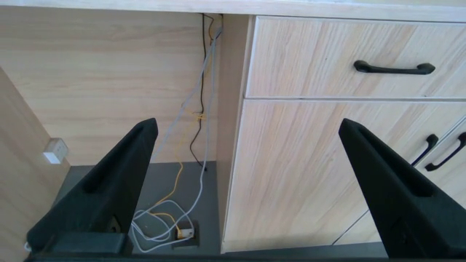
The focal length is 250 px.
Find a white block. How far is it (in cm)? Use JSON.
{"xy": [55, 152], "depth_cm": 106.9}
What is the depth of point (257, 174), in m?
0.535
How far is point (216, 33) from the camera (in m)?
0.793
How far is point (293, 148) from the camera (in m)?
0.475
